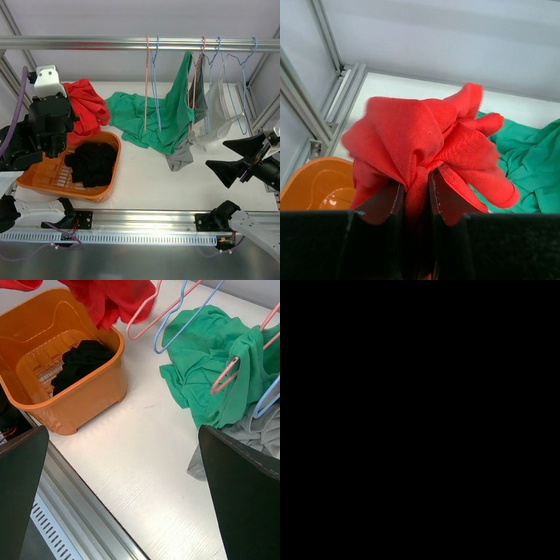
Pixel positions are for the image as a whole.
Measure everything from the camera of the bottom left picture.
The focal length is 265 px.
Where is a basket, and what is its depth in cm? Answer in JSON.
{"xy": [77, 394], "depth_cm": 53.8}
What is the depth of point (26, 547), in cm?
52.4
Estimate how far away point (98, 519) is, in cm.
52.7
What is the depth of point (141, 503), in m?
0.530
